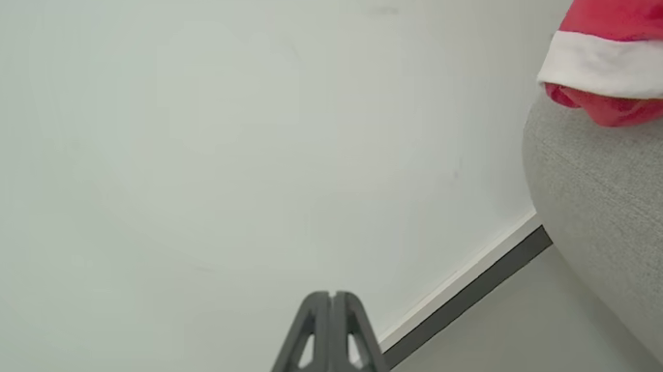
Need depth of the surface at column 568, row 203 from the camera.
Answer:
That's 33.9 cm.
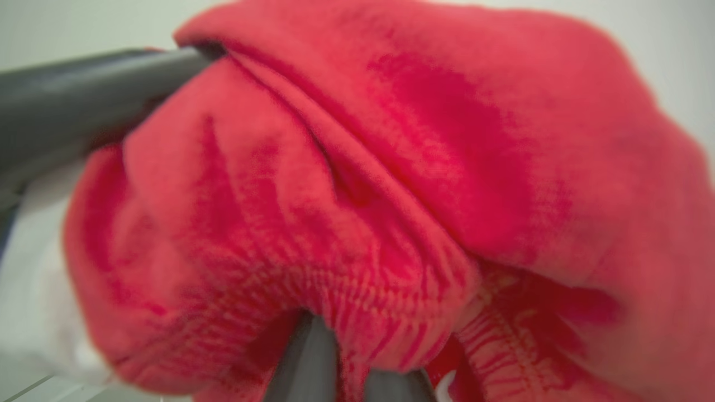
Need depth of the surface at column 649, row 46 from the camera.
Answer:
That's 34.7 cm.
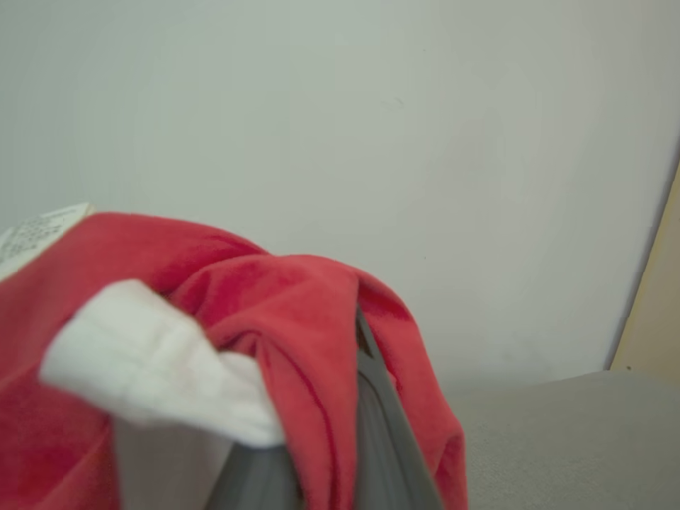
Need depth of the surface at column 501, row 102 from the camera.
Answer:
That's 68.4 cm.
